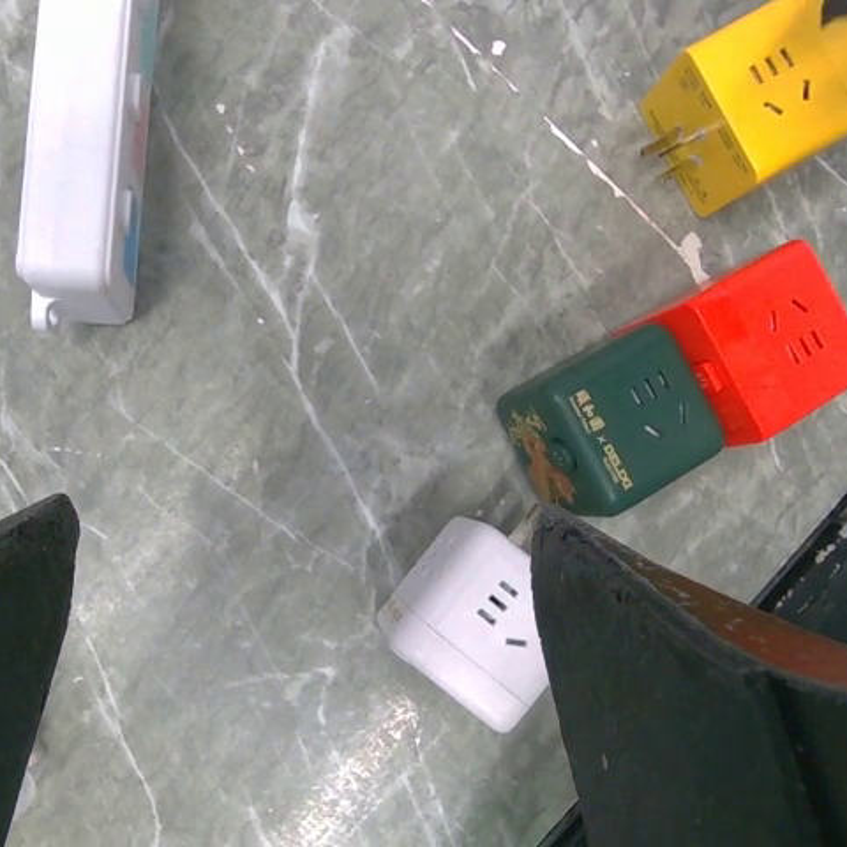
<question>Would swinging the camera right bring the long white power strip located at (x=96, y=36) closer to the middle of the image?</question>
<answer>no</answer>
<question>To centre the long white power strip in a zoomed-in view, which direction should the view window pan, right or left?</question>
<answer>left</answer>
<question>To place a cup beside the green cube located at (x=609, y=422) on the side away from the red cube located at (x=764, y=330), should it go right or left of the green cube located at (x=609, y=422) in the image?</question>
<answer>left</answer>
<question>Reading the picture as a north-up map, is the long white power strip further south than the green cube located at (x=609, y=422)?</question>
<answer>no</answer>
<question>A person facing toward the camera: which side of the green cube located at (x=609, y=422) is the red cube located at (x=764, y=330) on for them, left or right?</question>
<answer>left</answer>
